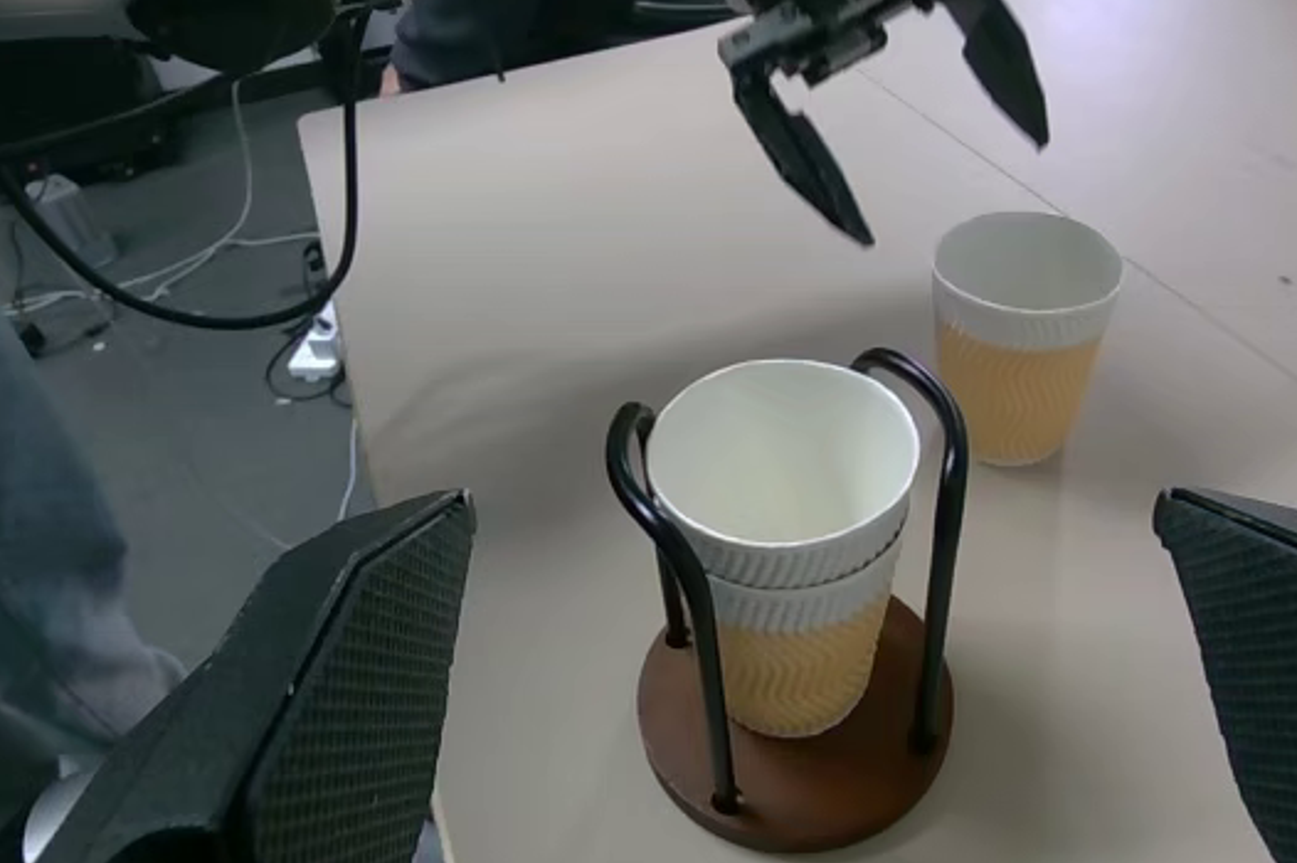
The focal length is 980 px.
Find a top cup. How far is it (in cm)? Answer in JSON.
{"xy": [782, 462], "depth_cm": 29.1}
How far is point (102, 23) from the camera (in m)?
0.31
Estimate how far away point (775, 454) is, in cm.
29.0
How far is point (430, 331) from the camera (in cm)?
49.9
